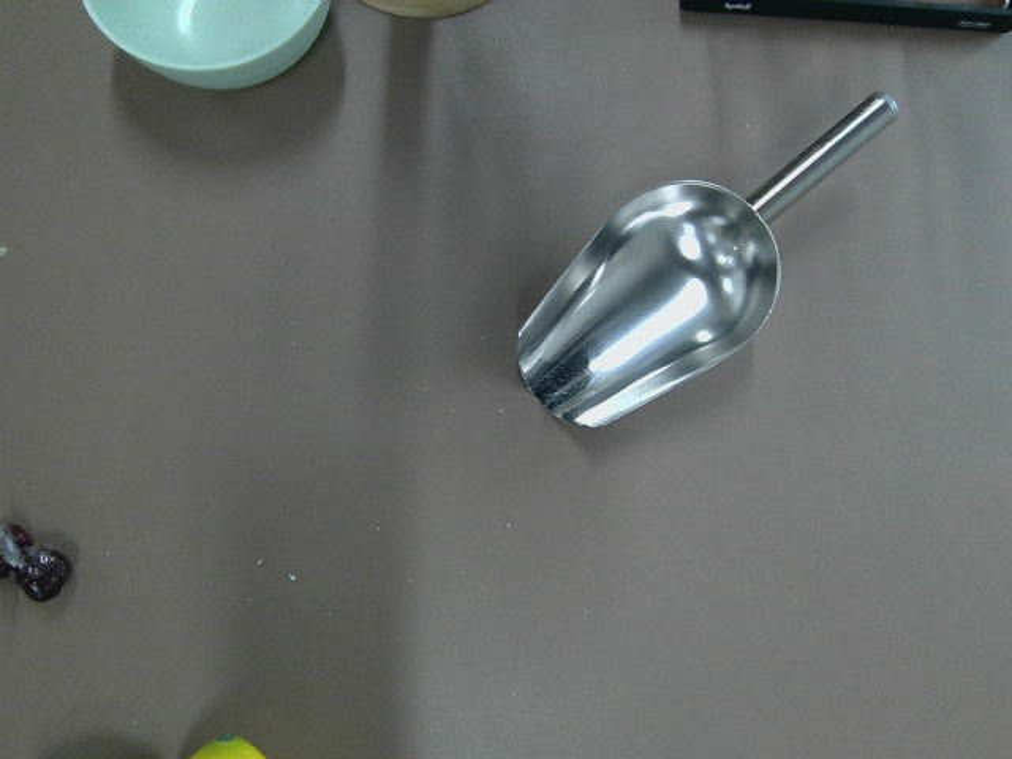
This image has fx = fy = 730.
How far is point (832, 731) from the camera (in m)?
0.386
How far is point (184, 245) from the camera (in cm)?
41.6
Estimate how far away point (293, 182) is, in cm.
42.4
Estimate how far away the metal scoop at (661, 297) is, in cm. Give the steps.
Actual span ≈ 21.2 cm
Opposite edges: (549, 410), (833, 126)
Span in the image = √((833 - 549)² + (410 - 126)²) = 402 px
Depth = focal length · actual span / span in the image = 730 · 21.2 / 402 = 38.5 cm
